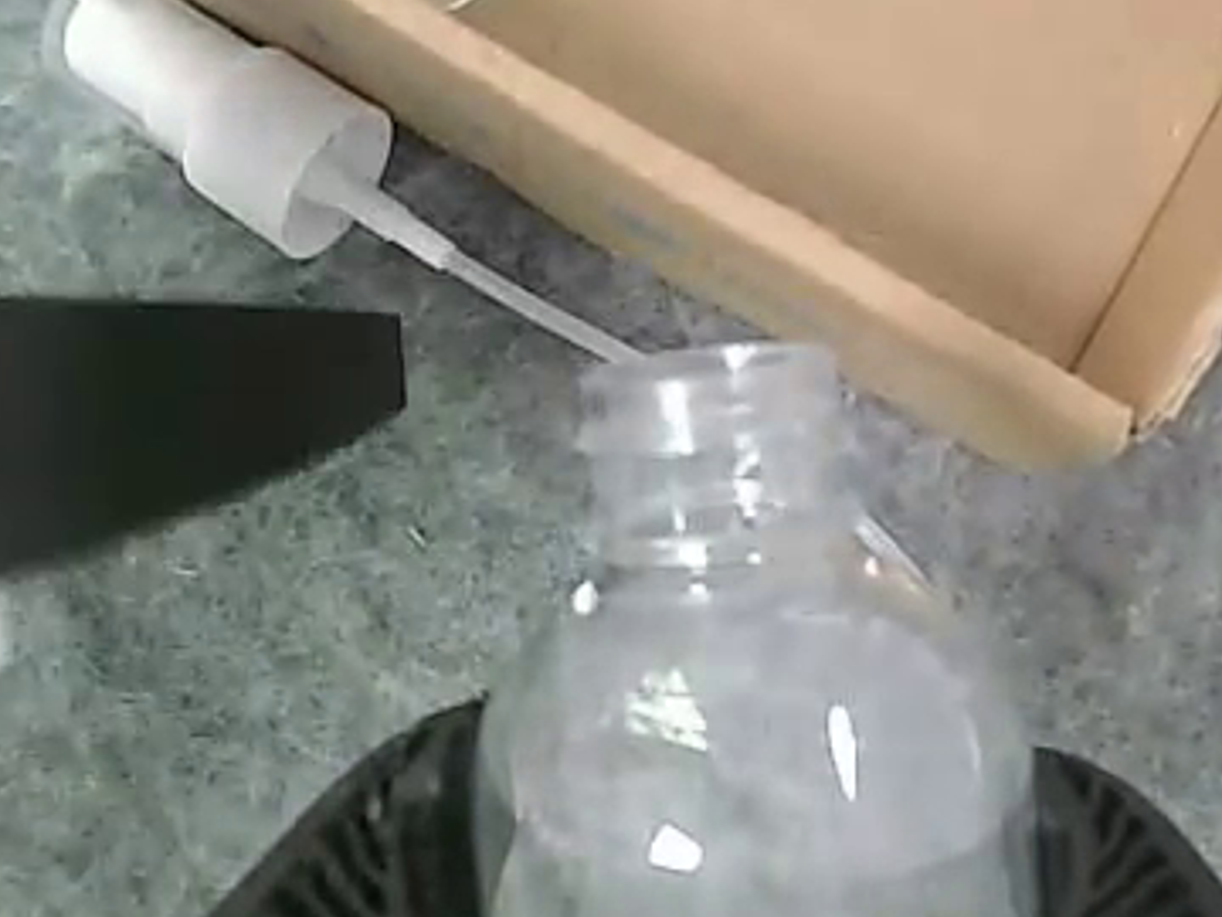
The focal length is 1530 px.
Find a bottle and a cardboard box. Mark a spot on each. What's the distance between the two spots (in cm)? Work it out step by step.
Bottle: at (755, 776), depth ≈ 11.7 cm
Cardboard box: at (952, 39), depth ≈ 23.1 cm
Gap in the image plane ≈ 9.7 cm
Depth gap = 23.1 - 11.7 = 11.4 cm
Straight-line distance = √(gap in the image plane² + depth gap²) = √(9.7² + 11.4²) = 15.0 cm
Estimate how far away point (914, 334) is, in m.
0.167
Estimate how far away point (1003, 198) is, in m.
0.227
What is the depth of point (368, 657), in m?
0.214
